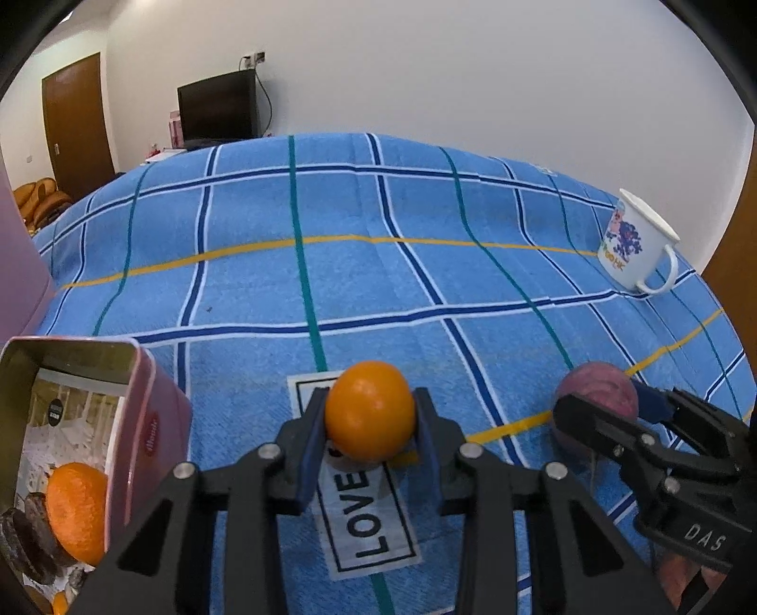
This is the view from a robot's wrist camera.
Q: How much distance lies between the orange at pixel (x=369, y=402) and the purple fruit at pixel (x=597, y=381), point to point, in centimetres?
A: Roughly 10.6 centimetres
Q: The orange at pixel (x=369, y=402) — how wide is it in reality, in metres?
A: Roughly 0.032 metres
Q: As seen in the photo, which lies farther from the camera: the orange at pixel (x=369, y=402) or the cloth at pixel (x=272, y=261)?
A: The cloth
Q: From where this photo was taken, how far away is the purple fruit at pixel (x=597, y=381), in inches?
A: Roughly 4.0 inches
